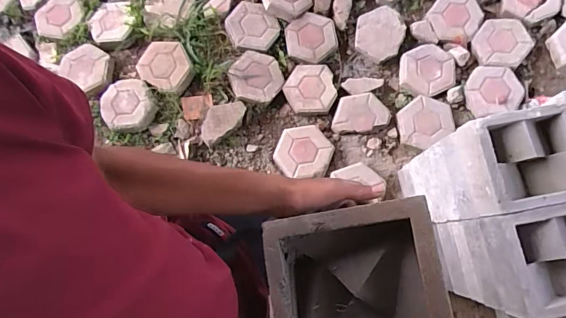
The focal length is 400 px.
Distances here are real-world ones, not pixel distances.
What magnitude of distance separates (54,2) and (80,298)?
1738 millimetres

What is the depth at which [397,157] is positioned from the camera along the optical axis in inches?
59.89

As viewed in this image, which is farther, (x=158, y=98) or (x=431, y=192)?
(x=158, y=98)

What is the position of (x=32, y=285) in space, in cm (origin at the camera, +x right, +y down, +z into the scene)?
(-12.4, 6.3, 20.0)

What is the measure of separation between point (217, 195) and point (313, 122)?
1075 mm

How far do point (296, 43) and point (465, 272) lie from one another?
39.85 inches

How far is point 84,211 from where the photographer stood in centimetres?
25.4

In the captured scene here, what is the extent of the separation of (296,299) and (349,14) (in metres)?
1.361

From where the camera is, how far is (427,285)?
0.442 m

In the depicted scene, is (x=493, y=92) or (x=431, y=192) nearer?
(x=431, y=192)

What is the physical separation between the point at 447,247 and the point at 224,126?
2.783 feet

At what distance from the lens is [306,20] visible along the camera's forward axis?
158.9 cm

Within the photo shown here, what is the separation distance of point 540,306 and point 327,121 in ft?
3.065

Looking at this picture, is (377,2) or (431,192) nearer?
(431,192)

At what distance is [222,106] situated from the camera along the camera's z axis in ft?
4.909

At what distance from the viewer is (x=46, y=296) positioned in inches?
7.97

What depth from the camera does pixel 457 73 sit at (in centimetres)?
156.1

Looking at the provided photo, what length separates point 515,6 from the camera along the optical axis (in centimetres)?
157.2

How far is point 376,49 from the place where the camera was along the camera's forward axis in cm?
158.5

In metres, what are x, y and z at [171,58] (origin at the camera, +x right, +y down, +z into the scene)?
(-0.418, -0.377, 1.499)

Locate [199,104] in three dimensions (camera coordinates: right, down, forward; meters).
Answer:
(-0.312, -0.203, 1.511)
